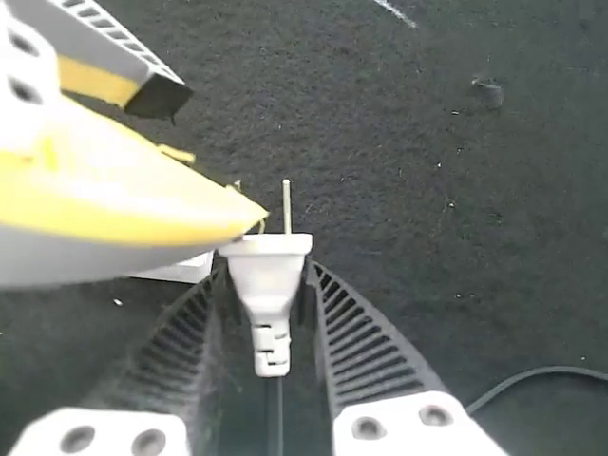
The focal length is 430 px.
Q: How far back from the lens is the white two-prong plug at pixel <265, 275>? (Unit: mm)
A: about 118 mm
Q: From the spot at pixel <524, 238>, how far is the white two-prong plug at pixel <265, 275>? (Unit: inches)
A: about 5.7 in
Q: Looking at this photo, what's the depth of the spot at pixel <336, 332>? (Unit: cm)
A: about 9.9 cm
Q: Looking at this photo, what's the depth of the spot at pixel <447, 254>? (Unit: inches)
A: about 7.7 in
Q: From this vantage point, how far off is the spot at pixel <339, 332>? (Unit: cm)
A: about 9.9 cm
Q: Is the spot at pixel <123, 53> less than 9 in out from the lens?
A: yes
